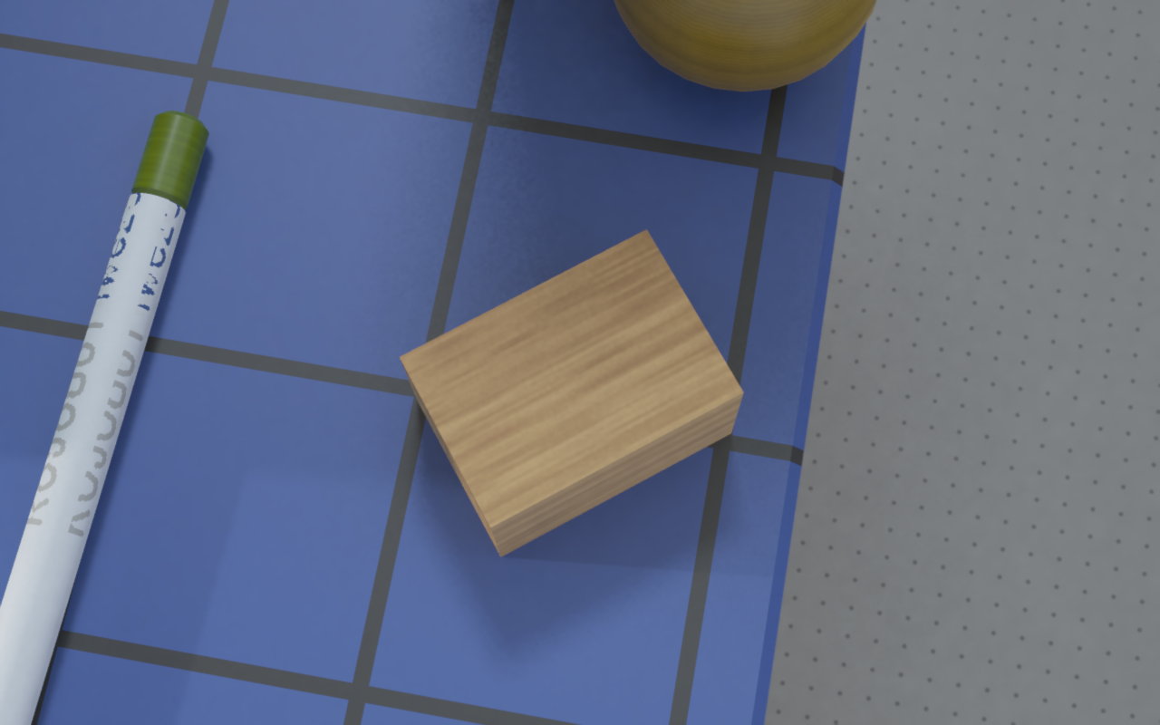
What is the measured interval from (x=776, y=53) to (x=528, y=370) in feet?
0.193

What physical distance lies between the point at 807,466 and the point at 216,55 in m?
0.939

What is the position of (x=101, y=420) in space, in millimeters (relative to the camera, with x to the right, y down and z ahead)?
(-71, 9, 247)

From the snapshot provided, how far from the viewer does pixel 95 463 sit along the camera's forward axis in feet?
0.808

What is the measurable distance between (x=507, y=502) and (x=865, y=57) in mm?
1093

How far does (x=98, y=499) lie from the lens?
0.815 ft

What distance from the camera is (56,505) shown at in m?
0.243

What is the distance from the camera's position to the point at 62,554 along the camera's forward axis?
242mm

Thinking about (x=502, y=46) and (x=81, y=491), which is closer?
(x=81, y=491)

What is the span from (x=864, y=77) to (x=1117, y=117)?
0.191 metres

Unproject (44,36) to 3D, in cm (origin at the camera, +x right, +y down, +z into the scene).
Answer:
(-8.8, -5.4, 27.4)

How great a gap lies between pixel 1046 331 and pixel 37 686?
3.450ft

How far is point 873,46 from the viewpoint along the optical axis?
1269 mm

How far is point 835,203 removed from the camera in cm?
26.5

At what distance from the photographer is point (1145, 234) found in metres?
1.223

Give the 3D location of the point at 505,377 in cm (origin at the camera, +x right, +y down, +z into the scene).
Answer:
(-1.0, 0.2, 23.2)

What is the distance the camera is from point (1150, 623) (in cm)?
114.3

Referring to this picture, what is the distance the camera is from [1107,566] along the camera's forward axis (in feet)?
3.788

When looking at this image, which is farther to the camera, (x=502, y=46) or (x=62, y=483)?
(x=502, y=46)

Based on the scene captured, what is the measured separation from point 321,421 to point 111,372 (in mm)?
32
